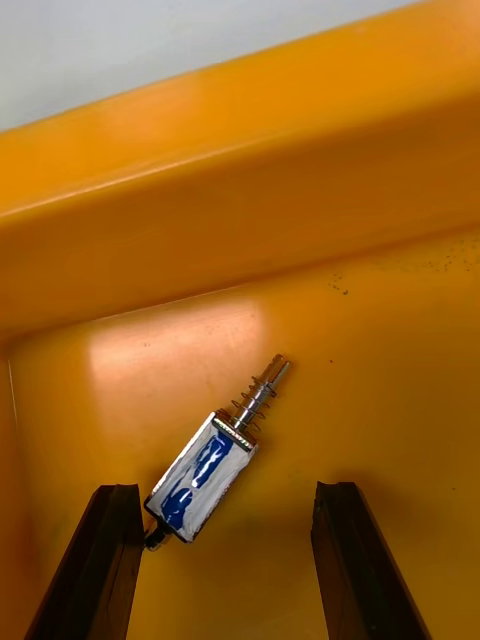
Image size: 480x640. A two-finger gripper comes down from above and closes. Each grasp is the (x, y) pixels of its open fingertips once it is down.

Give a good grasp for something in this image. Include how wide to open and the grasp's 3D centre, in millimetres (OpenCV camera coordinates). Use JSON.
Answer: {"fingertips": [[167, 410], [272, 499]], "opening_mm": 39, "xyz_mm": [-4, 41, 113]}

